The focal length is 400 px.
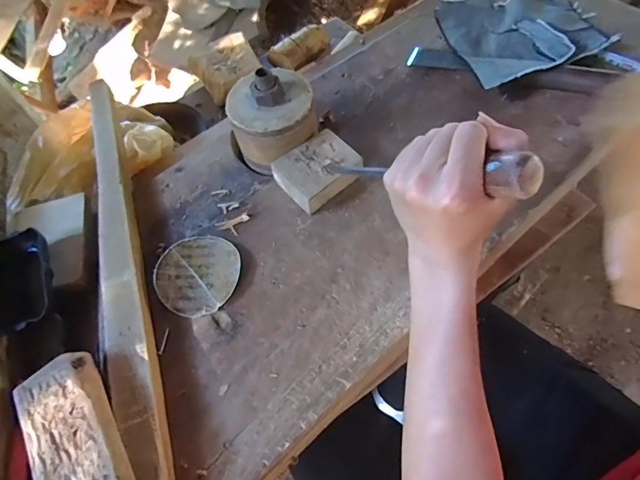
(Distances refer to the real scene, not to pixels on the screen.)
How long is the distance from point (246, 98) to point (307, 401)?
0.333 meters

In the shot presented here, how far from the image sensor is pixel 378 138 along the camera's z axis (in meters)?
0.504

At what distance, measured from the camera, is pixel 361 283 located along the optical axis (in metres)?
0.413

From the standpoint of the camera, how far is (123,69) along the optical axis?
6.025 feet

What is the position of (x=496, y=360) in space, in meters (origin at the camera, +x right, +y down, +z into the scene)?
(0.235, 0.161, 0.528)

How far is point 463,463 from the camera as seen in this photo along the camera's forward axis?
284 millimetres

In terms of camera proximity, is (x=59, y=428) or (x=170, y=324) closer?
(x=59, y=428)

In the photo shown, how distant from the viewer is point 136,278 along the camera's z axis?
0.409 m

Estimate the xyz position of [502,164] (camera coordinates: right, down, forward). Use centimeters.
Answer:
(11.4, -4.7, 24.8)

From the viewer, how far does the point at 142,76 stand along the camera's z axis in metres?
1.835

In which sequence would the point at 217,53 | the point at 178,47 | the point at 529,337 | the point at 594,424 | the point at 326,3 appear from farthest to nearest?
the point at 326,3 → the point at 178,47 → the point at 217,53 → the point at 529,337 → the point at 594,424

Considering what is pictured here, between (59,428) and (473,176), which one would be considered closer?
(473,176)

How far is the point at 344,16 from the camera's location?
6.599ft

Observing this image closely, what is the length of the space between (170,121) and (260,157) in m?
0.263

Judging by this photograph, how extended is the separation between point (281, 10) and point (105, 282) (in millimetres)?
1833

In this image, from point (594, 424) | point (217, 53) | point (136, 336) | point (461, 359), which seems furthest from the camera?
point (217, 53)

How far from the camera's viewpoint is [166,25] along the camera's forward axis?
5.052ft

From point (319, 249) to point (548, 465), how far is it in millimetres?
374

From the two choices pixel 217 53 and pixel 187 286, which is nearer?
pixel 187 286

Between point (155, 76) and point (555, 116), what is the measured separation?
5.789ft

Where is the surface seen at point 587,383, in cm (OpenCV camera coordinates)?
(34.8, 18.6, 51.5)

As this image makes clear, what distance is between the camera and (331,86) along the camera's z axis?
0.554 metres

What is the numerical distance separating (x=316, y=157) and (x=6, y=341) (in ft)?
1.201
